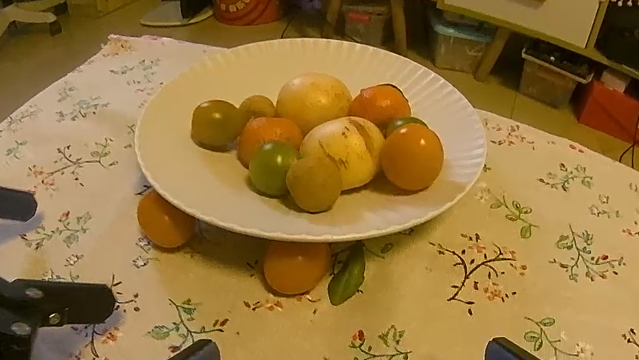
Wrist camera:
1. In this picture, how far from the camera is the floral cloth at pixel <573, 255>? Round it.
About 9 inches.
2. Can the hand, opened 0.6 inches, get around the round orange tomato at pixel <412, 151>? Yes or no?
No.
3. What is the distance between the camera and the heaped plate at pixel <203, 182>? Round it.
About 8 inches.
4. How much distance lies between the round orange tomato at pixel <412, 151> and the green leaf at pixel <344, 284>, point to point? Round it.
About 3 inches.
